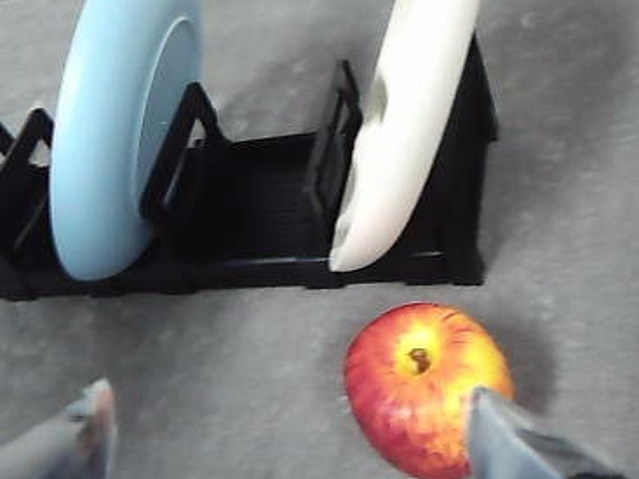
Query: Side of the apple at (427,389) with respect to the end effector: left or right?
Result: right
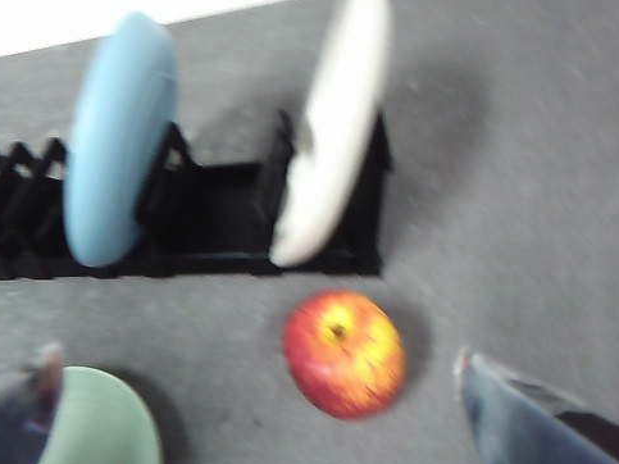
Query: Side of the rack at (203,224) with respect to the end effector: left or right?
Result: left
